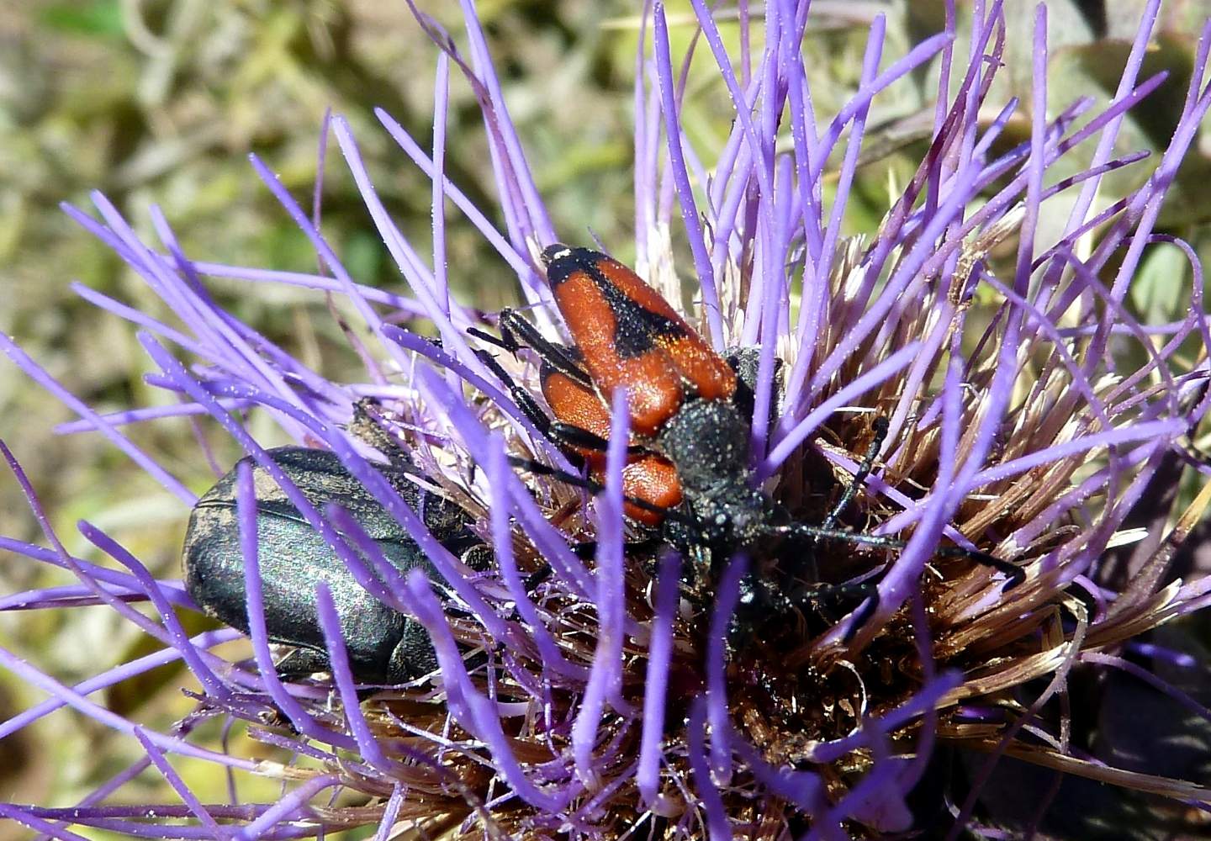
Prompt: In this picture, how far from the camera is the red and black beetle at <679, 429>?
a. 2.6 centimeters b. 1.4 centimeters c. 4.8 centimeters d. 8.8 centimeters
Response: c.

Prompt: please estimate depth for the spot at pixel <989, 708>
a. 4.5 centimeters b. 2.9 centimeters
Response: a.

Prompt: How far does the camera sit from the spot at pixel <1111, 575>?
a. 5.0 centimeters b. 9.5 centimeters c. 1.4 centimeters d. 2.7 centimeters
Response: a.

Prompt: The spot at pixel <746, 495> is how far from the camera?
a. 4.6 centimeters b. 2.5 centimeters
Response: a.

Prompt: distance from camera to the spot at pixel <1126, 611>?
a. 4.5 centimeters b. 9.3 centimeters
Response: a.

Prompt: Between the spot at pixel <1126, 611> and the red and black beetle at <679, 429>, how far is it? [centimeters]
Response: 1.3 centimeters

